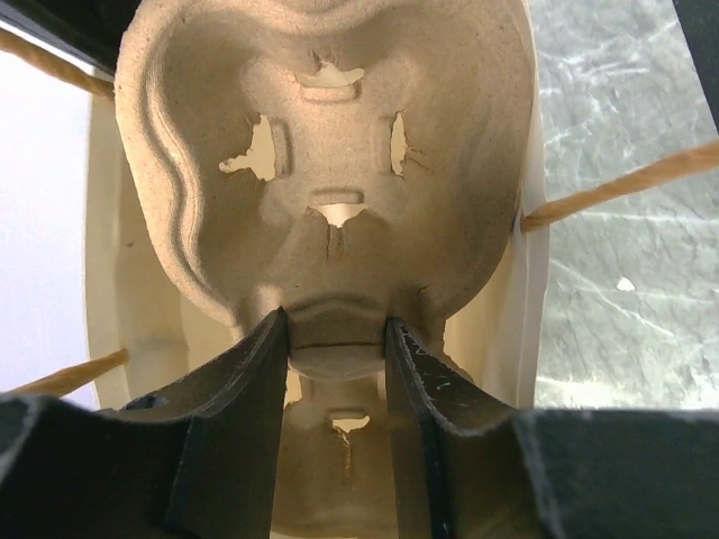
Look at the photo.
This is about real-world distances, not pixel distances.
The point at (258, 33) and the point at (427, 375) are 9.5 cm apart.
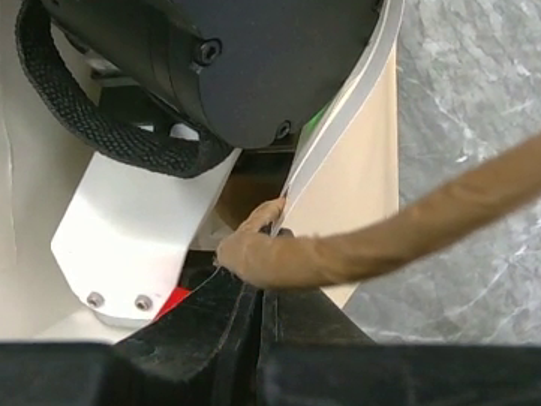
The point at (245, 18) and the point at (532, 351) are 8.1 cm apart.
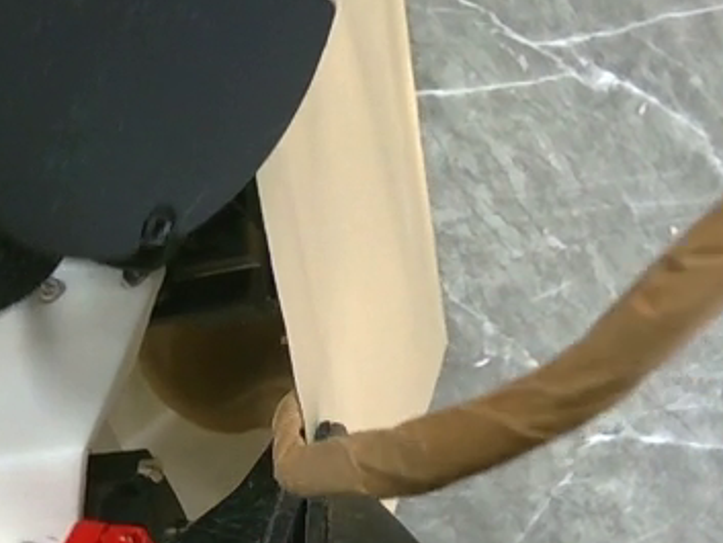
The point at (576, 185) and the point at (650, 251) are 6.4 cm apart.
